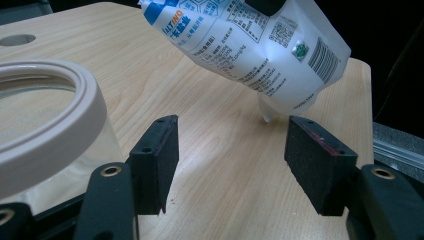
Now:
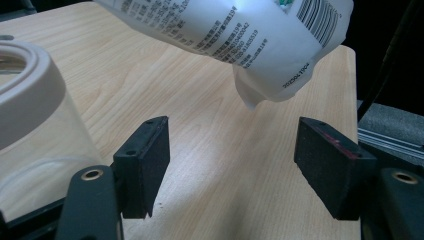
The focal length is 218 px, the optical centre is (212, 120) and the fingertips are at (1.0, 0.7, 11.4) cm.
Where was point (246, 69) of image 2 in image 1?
[270, 97]
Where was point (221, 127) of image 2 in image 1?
[240, 140]
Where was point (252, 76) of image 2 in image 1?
[273, 101]
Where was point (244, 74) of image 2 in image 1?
[267, 99]
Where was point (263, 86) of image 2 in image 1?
[280, 107]
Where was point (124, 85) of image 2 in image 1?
[144, 92]
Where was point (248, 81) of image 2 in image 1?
[270, 104]
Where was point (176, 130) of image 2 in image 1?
[197, 141]
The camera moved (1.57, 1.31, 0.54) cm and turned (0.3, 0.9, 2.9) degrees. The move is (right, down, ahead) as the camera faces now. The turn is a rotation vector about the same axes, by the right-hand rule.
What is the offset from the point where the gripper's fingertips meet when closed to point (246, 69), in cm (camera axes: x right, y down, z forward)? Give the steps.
Match in image 1: (270, 97)
Lens distortion: small
Without the rotation = (270, 97) rotated by (-0.3, -0.9, -2.9) degrees = (265, 95)
Disparity in y = 95 − 69 = 26 px
Pixels from centre = 95 − 120 = -25 px
Depth = (focal length × move down − pixels from centre × move ahead) / disparity = (218 × 1.31 − (-25) × 0.54) / 26 = (285.58 − (-13.5)) / 26 = 299.08 / 26 = 11.5 cm
Right of the camera = (x − centre x) × depth / focal length = (246 − 212) × 11.5 / 218 = 1.8 cm
Down from the camera = (y − centre y) × depth / focal length = (69 − 120) × 11.5 / 218 = -2.7 cm
From the fingertips = (right, down, depth) − fingertips = (1.8, -2.7, 11.5) − (1.0, 0.7, 11.4) = (0.8, -3.4, 0.1) cm
Between the fingers? no
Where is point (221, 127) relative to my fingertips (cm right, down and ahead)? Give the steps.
Match in image 1: (240, 140)
Lens distortion: small
Without the rotation = (240, 140) rotated by (-0.3, -0.9, -2.9) degrees = (238, 140)
Disparity in x = 238 − 221 = 17 px
Pixels from centre = 238 − 212 = 26 px
Depth = (focal length × move right − pixels from centre × move ahead) / disparity = (218 × 1.57 − 26 × 0.54) / 17 = (342.26 − 14.04) / 17 = 328.22 / 17 = 19.3 cm
Right of the camera = (x − centre x) × depth / focal length = (221 − 212) × 19.3 / 218 = 0.8 cm
Down from the camera = (y − centre y) × depth / focal length = (127 − 120) × 19.3 / 218 = 0.6 cm
From the fingertips = (right, down, depth) − fingertips = (0.8, 0.6, 19.3) − (1.0, 0.7, 11.4) = (-0.2, -0.1, 7.9) cm
Between the fingers? no
